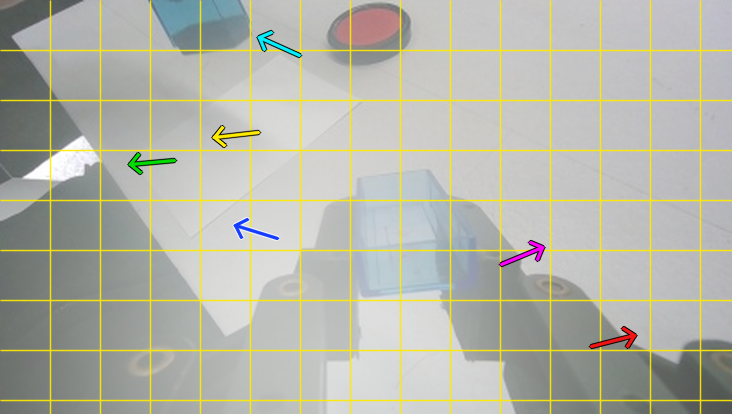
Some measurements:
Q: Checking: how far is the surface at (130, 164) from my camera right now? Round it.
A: Maybe 28 cm.
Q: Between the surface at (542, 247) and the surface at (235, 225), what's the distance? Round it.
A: approx 17 cm
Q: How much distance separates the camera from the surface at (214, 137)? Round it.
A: 28 cm or so.
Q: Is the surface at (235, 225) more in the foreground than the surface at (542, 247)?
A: No
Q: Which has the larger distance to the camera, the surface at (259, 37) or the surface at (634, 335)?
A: I think the surface at (259, 37).
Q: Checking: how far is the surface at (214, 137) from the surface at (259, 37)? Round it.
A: Around 13 cm, point to point.
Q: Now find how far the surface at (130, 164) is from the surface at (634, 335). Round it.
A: 33 cm or so.
